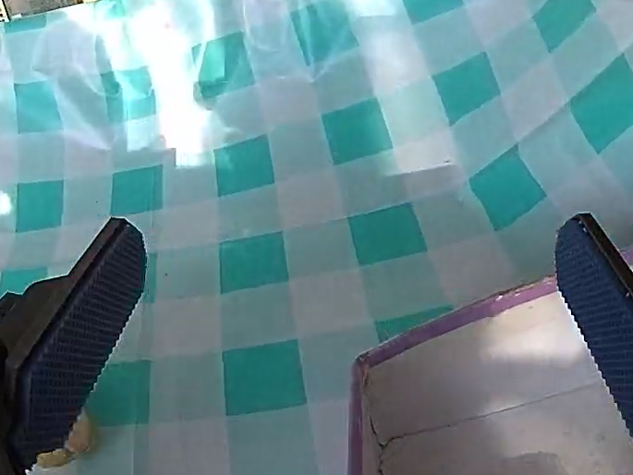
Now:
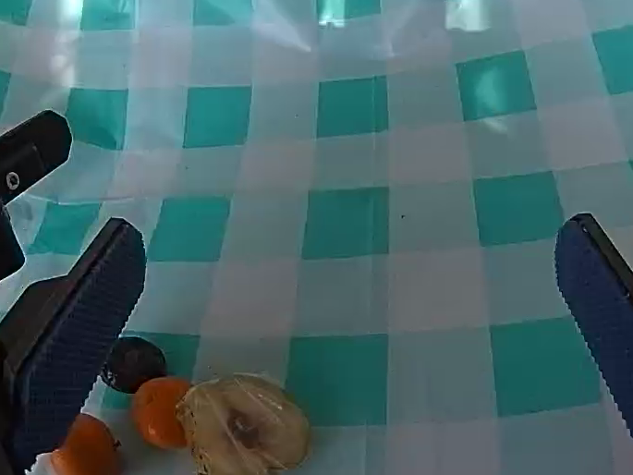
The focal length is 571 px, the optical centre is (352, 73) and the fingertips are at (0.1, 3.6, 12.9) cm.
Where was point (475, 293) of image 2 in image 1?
[214, 327]
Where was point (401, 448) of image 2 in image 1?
[159, 440]
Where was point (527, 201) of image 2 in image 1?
[259, 256]
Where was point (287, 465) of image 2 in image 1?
[77, 450]
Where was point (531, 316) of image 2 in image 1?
[254, 343]
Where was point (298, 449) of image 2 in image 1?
[85, 441]
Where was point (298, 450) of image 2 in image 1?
[85, 441]
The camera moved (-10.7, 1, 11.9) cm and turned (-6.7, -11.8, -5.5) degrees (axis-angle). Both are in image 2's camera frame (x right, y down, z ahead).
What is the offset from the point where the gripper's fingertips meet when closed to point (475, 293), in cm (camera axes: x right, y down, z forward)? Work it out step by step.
Match in image 1: (214, 327)
Lens distortion: too large to triangulate
Depth ≈ 30.8 cm
Right of the camera ≈ 7.1 cm
Down from the camera ≈ 12.7 cm
From the fingertips = (right, down, depth) − fingertips = (7.1, 12.7, 30.8) − (0.1, 3.6, 12.9) = (7.0, 9.1, 17.9) cm
Is that point where the fingertips would close? no
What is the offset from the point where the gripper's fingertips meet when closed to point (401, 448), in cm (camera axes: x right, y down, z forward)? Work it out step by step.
Match in image 1: (159, 440)
Lens distortion: too large to triangulate
Depth ≈ 24.0 cm
Right of the camera ≈ 2.4 cm
Down from the camera ≈ 18.7 cm
From the fingertips = (right, down, depth) − fingertips = (2.4, 18.7, 24.0) − (0.1, 3.6, 12.9) = (2.3, 15.1, 11.1) cm
Is that point where the fingertips would close? no
